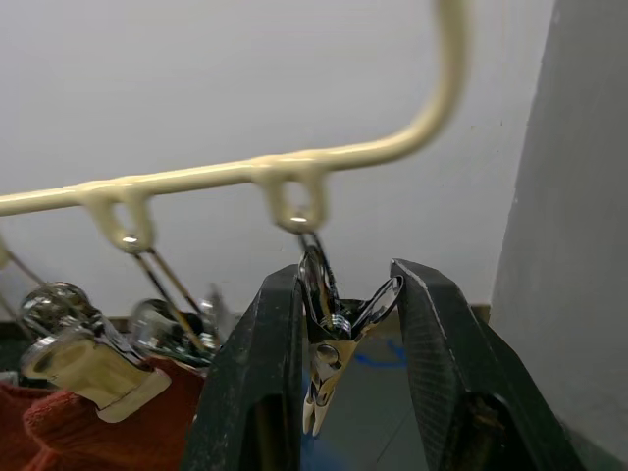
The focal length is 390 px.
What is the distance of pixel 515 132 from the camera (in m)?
0.745

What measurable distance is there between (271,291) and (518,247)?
2.807ft

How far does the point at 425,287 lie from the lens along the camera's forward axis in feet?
0.266

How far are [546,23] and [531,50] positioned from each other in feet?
0.148

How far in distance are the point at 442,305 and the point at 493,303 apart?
0.978 metres

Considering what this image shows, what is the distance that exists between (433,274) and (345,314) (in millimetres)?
28

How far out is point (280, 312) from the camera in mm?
75

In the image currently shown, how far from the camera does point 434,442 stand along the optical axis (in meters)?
0.072

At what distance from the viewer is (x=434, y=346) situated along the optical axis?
0.073 metres

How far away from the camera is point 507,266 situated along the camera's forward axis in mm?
855

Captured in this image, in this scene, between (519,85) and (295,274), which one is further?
(519,85)

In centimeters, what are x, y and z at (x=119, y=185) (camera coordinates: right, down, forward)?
(-5.6, -1.4, 10.9)

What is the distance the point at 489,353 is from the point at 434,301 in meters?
0.015

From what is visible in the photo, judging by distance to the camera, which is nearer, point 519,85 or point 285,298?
point 285,298

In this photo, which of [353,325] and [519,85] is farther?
[519,85]

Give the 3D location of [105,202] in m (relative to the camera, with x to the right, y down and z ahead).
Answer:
(-0.060, -0.009, 0.111)

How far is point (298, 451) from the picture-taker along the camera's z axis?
0.067 meters

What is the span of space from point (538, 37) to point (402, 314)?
0.753 m

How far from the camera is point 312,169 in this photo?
10.3 cm

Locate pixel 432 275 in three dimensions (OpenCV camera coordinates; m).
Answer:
(0.027, 0.010, 0.087)

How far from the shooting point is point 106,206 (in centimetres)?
11.2
